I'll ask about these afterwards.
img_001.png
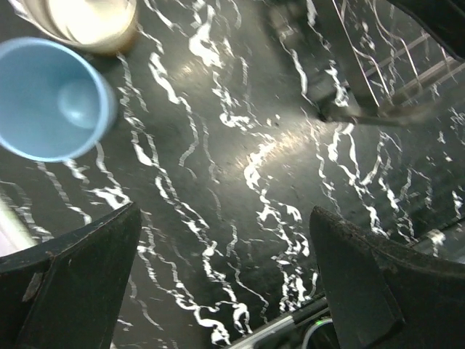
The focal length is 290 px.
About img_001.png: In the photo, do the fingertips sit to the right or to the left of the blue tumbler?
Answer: right
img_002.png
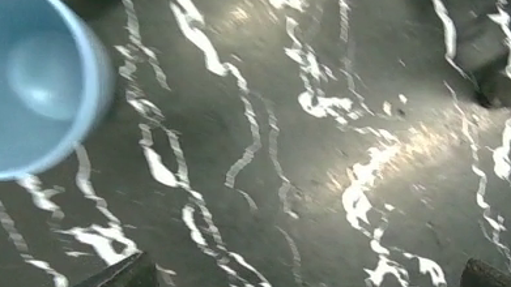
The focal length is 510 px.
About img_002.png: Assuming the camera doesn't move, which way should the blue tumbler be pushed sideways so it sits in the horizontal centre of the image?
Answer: right
